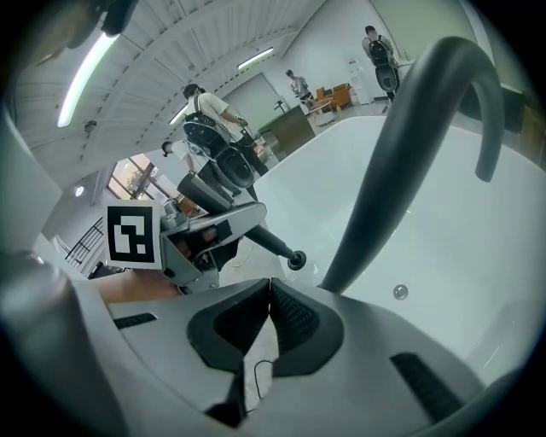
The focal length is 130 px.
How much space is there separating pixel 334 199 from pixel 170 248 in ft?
2.70

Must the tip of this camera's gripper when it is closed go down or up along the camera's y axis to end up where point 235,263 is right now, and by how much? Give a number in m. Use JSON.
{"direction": "down", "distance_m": 0.445}

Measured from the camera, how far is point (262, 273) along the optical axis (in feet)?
3.32

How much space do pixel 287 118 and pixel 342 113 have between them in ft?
8.25

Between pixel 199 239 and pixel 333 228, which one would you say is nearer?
pixel 199 239

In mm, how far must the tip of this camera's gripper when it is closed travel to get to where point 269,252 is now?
1054

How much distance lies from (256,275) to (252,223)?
1004 mm

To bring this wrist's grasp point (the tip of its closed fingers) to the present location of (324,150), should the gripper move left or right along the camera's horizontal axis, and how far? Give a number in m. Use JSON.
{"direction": "right", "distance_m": 0.317}

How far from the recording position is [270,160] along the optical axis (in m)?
3.09

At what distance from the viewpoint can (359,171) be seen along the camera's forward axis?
684 millimetres

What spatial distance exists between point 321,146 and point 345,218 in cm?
45.4

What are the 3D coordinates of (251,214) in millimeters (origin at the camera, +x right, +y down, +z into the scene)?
(-26, -2, 163)

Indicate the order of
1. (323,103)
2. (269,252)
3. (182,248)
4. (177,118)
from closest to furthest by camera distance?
(182,248)
(269,252)
(323,103)
(177,118)

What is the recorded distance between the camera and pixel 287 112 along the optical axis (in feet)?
4.13

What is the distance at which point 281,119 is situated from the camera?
50.50 inches

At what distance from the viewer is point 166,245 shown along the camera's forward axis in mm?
110

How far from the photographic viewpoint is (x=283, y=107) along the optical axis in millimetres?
1463

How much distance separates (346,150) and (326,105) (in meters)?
2.80

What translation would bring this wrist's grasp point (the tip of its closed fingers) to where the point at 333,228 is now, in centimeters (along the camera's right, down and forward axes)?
(37.5, 1.7, 61.1)

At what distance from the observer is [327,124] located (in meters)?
2.52

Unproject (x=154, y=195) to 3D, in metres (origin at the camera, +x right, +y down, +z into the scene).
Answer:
(-5.941, -1.092, 5.162)

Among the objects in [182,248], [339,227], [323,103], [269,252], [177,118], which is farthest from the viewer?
[177,118]

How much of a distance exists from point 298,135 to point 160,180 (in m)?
6.68

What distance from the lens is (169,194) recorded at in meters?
5.35

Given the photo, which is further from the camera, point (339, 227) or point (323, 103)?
point (323, 103)

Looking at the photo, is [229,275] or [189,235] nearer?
[189,235]

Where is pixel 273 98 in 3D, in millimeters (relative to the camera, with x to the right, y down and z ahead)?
(65, -4865, 4206)
